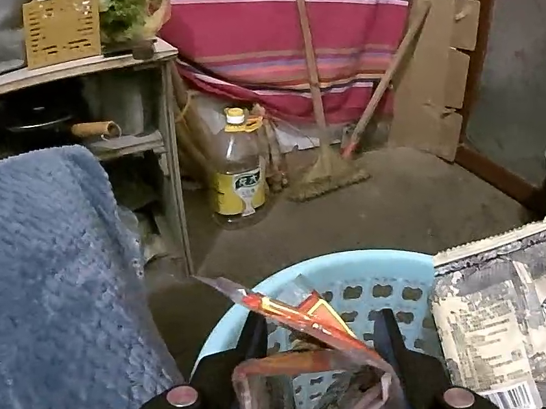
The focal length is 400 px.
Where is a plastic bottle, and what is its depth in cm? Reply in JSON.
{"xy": [238, 196], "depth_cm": 108.9}
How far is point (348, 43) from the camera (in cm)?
133.7
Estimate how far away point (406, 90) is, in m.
1.58
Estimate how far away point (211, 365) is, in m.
0.09
